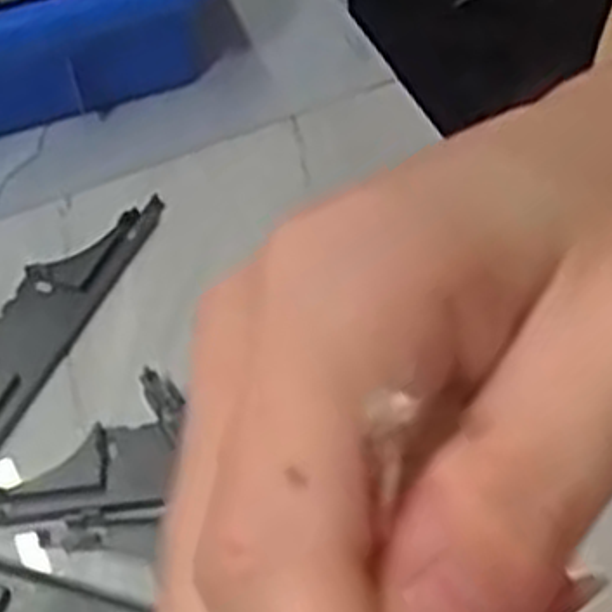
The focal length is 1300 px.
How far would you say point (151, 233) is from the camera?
0.477 meters

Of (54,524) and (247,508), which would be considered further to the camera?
(54,524)

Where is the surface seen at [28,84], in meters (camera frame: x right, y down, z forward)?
(-0.106, -0.084, 0.491)

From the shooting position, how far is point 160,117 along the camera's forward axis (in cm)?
52.3

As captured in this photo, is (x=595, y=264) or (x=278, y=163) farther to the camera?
(x=278, y=163)

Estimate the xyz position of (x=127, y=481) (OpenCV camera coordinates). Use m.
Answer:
(-0.056, 0.055, 0.407)

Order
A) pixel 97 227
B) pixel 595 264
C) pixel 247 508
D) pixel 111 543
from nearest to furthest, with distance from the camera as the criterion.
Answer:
pixel 247 508 → pixel 595 264 → pixel 111 543 → pixel 97 227

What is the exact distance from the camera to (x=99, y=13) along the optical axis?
0.474 metres

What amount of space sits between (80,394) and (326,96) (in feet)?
0.545

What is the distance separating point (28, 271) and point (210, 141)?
9.3 cm

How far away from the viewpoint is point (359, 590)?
0.133 meters

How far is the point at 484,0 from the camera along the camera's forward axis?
1.405 metres

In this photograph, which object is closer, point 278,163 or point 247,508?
point 247,508

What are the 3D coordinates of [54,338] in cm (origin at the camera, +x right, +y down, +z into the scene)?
(-8.7, 1.1, 44.7)

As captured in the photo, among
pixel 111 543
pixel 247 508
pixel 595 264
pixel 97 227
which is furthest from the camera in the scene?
pixel 97 227

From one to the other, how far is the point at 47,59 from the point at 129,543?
0.192 m

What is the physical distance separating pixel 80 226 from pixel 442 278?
34.3 cm

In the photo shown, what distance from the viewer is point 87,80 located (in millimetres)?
503

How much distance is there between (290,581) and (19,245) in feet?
1.191

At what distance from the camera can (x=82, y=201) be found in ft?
1.597

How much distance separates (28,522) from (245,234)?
0.451 feet

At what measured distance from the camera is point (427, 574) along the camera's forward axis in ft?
0.456

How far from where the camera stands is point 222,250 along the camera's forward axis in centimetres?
47.4
